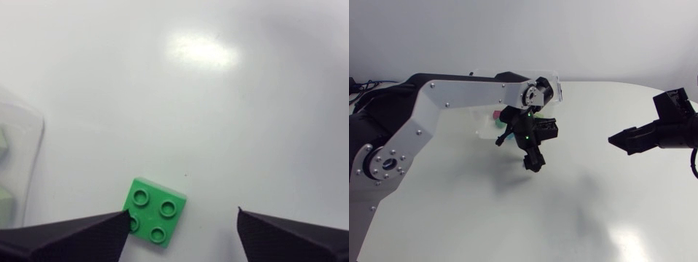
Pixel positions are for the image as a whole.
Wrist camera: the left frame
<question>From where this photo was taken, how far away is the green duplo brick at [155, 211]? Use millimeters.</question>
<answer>~120 mm</answer>
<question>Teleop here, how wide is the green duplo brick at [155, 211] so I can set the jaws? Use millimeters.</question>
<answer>~31 mm</answer>
